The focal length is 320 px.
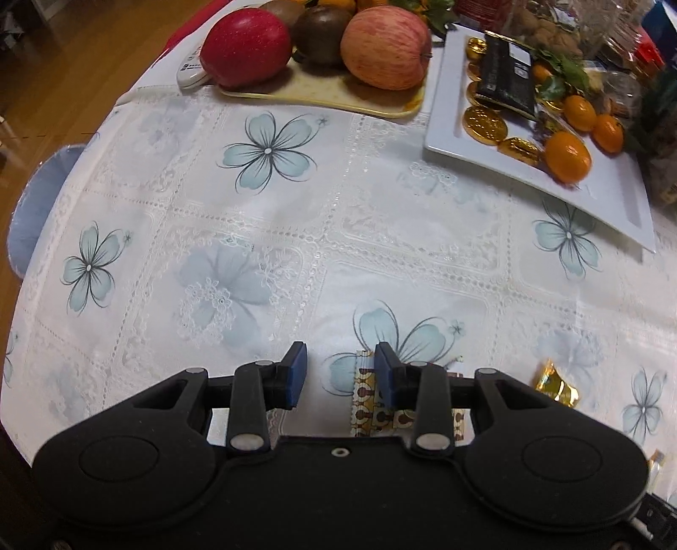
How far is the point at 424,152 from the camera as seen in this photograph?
22.4cm

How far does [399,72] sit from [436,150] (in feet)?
0.231

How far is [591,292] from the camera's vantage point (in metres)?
0.195

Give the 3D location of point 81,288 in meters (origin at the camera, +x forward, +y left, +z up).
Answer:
(0.198, 0.219, -0.010)

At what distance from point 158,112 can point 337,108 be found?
18.4 centimetres

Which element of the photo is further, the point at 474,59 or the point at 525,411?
the point at 474,59

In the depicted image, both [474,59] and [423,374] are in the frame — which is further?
[474,59]

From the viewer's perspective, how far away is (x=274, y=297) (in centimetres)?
19.7

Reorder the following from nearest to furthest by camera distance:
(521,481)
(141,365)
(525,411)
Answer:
1. (521,481)
2. (525,411)
3. (141,365)

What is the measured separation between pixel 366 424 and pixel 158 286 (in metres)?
0.167

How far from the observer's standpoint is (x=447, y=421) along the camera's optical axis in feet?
0.223

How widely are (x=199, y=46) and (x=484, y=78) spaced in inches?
11.55

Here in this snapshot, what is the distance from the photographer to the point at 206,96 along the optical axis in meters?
0.249

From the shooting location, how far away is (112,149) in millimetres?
239

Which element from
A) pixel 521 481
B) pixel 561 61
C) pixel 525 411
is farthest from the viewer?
pixel 561 61

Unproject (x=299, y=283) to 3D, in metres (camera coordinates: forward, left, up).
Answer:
(0.199, 0.027, -0.005)

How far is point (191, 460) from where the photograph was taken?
5.0 cm

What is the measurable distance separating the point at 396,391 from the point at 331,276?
11.0 cm

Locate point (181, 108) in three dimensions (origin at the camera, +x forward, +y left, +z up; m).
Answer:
(0.247, 0.157, 0.163)

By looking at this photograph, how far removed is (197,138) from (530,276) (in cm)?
29.0

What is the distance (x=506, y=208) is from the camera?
215mm

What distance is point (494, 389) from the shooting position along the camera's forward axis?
81 mm
